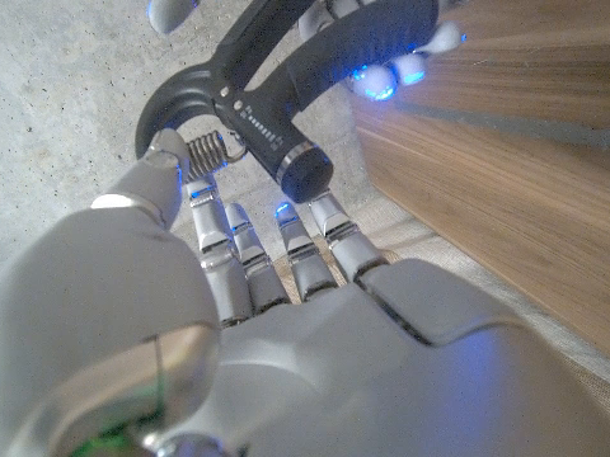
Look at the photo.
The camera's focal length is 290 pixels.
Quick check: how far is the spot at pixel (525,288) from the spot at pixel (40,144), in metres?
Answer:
0.987 metres
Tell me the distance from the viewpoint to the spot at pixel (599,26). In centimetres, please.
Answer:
26.5 centimetres
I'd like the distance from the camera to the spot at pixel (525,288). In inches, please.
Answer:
18.3 inches
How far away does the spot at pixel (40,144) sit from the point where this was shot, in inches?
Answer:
23.5 inches
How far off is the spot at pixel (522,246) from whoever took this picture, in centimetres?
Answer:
43.7 centimetres
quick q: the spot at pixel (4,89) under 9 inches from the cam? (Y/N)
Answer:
N
